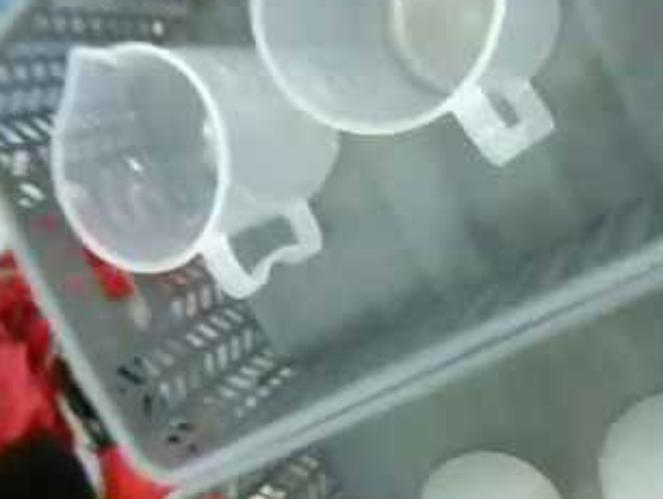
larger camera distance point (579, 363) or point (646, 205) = Point (579, 363)
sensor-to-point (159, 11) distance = 40.5 centimeters
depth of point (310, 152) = 37.7 centimeters
